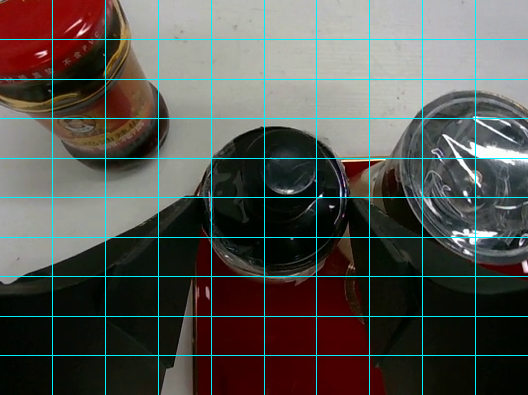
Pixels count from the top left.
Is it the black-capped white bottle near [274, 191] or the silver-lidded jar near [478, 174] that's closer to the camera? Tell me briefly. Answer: It looks like the black-capped white bottle is nearer.
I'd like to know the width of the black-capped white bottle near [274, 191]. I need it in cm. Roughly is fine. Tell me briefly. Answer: Around 5 centimeters, I'd say.
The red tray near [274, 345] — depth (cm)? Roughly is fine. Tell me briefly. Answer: 23 centimeters, roughly.
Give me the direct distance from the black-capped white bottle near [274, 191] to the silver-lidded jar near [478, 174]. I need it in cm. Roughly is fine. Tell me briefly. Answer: Roughly 7 centimeters.
